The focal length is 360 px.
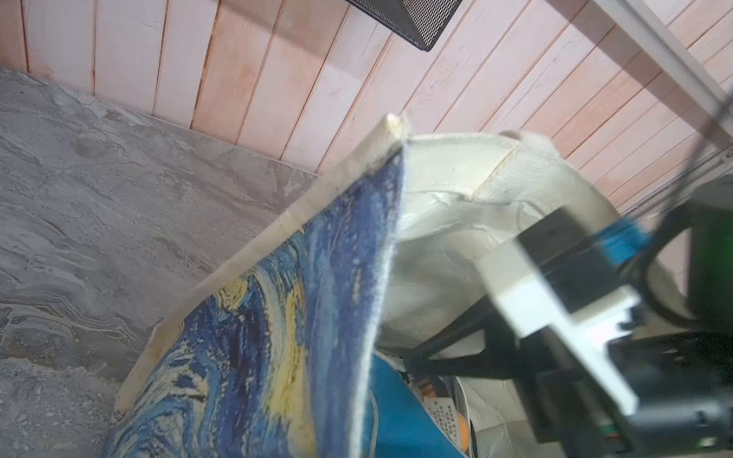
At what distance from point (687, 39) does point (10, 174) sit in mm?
871

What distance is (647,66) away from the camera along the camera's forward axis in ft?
1.961

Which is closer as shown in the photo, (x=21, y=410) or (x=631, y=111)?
(x=21, y=410)

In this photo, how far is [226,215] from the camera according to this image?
0.436 metres

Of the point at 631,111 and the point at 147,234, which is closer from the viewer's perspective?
the point at 147,234

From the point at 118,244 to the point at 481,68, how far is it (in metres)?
0.505

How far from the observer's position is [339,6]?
44.9 centimetres

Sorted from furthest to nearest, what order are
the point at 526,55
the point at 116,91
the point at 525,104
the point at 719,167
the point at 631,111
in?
the point at 719,167 → the point at 631,111 → the point at 525,104 → the point at 526,55 → the point at 116,91

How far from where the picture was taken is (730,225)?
149 mm

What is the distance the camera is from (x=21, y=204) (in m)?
0.319

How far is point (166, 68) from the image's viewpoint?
1.491 ft

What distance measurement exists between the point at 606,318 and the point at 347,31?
43.5cm

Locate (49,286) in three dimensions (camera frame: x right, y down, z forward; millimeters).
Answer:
(-271, 46, 291)

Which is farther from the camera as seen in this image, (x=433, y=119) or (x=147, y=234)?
(x=433, y=119)

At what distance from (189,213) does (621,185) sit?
2.685ft

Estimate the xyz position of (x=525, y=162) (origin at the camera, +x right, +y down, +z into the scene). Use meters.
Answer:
(0.075, -0.029, 0.182)

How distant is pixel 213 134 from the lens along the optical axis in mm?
527

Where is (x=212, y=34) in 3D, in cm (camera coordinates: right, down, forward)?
(-18.5, -21.5, 44.1)

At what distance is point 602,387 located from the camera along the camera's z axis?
152 millimetres

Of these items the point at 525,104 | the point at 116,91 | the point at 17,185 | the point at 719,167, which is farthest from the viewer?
the point at 719,167

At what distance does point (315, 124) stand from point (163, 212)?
0.251 meters

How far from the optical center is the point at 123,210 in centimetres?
36.9
